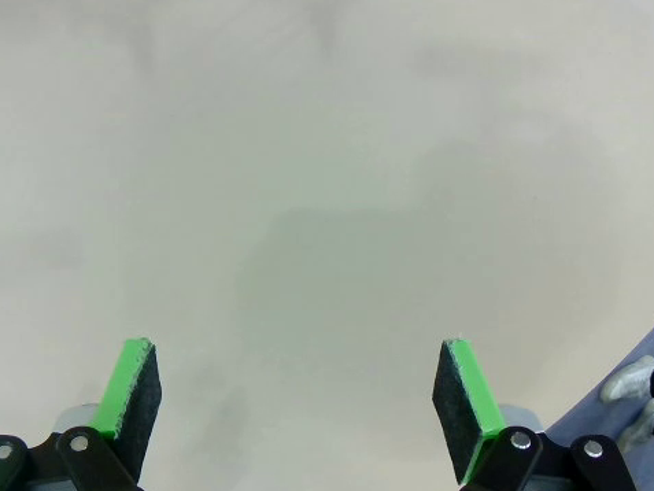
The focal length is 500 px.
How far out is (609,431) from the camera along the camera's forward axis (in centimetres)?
168.5

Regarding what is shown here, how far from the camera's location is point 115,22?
0.732 ft

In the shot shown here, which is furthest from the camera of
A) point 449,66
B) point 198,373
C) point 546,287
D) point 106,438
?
point 546,287

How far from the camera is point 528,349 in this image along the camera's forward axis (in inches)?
13.35

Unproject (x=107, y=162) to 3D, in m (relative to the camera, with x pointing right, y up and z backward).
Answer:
(-0.116, 0.044, -0.243)

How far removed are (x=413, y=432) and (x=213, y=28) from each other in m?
0.29

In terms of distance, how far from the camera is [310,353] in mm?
300

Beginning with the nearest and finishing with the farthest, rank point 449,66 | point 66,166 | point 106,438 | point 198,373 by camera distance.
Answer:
point 106,438
point 66,166
point 449,66
point 198,373

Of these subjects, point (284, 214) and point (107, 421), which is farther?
point (284, 214)

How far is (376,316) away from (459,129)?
4.85 inches

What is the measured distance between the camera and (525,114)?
0.940ft

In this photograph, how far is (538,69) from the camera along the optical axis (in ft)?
0.92

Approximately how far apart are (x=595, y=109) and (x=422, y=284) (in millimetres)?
171

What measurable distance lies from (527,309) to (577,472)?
0.26m

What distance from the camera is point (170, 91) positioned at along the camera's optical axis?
24.0 centimetres

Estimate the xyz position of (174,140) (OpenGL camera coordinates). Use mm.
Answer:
(-80, 55, -248)

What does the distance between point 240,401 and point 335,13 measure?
0.24 meters

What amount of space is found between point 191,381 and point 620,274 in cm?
32.3

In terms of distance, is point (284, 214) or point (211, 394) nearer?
point (284, 214)

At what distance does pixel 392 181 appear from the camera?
11.01 inches

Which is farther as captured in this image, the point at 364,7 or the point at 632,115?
the point at 632,115

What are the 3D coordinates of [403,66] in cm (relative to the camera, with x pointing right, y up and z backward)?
(4.3, 9.9, -26.2)

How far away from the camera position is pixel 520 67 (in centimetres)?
27.7
